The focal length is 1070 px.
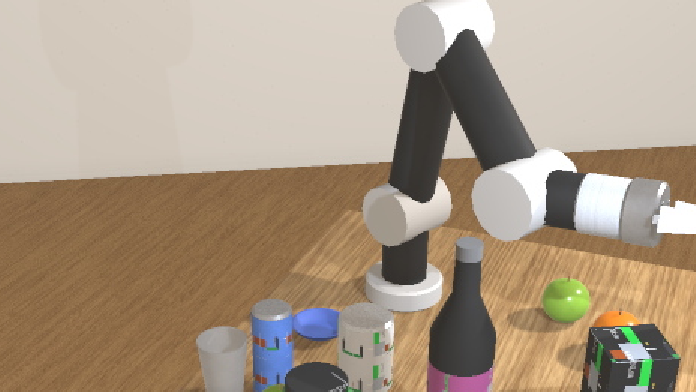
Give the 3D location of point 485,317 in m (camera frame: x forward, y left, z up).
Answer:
(1.198, -0.154, -0.137)

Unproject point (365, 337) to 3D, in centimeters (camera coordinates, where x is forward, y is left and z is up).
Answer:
(137.2, -2.2, -18.2)

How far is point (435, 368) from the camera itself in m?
1.219

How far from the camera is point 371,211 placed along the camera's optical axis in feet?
5.236

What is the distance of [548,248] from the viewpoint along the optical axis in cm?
182.0

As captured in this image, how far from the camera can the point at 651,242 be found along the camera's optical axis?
48.74 inches

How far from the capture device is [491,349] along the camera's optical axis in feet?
3.952

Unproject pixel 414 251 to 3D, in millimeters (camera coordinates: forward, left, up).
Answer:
(1604, -100, -84)

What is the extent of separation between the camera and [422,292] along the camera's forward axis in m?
1.612

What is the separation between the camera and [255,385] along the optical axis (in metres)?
1.405

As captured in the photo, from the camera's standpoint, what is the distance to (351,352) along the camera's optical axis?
138.8 centimetres

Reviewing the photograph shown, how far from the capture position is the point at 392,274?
1.626m
